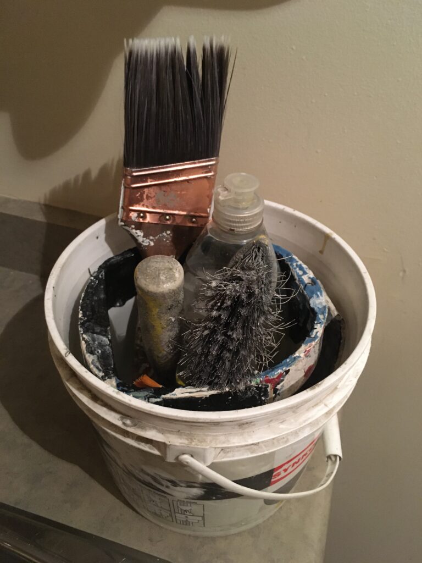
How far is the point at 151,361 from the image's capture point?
0.44 m

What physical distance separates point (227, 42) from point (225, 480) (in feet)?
1.19

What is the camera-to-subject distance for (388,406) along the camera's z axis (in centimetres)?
66

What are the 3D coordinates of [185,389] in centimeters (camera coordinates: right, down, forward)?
(-2, 8, 34)

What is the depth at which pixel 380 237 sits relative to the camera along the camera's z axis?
20.6 inches

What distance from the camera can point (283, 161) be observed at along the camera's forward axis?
49 cm

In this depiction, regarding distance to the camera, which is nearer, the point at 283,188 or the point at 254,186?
the point at 254,186

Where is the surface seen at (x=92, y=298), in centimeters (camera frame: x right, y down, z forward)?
(-11, 2, 42)

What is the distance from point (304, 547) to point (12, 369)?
44 centimetres

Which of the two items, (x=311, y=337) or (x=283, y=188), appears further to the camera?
(x=283, y=188)

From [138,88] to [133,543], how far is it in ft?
1.50

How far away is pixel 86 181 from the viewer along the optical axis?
59 cm

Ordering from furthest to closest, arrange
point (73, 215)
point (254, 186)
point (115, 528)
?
1. point (73, 215)
2. point (115, 528)
3. point (254, 186)

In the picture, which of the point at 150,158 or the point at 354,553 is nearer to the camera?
the point at 150,158

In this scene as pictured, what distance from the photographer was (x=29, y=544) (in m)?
0.44

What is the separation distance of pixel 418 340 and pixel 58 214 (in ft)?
1.71

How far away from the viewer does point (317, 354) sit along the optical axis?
1.34ft

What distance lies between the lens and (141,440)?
0.35 metres

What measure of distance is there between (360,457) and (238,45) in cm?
61

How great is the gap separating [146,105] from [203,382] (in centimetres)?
23

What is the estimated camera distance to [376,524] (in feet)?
2.26

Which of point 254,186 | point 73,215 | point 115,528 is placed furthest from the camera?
point 73,215

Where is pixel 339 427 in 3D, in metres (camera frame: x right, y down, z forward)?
(0.20, 0.23, 0.71)
